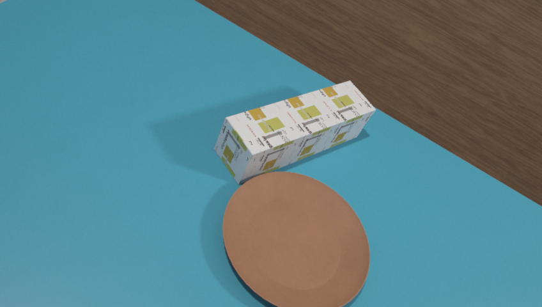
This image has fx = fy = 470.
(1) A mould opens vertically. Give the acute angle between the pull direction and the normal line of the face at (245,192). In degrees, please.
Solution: 26
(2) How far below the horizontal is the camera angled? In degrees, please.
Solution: 48
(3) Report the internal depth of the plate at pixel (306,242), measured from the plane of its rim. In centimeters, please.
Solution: 1.4
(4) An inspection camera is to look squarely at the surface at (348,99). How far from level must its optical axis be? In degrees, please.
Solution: 90
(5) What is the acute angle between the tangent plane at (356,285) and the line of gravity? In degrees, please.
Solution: 61
